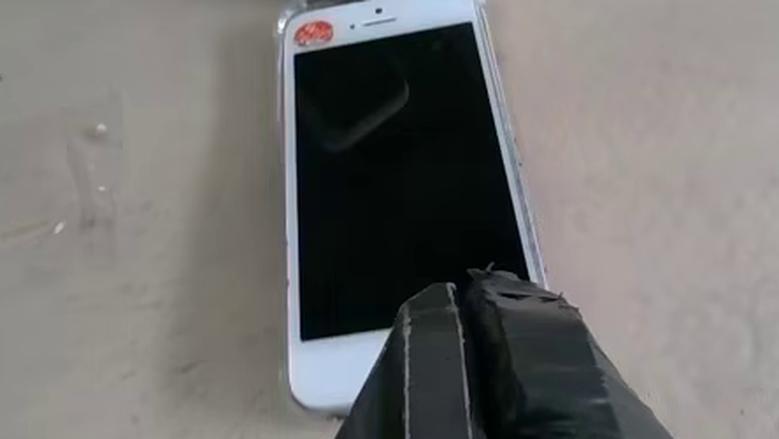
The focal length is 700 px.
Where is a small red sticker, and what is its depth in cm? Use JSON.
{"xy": [316, 32], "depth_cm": 19.9}
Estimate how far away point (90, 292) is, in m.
0.177
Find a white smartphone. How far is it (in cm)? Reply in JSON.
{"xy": [435, 146], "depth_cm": 17.6}
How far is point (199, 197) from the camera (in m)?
0.185
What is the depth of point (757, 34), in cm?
18.7
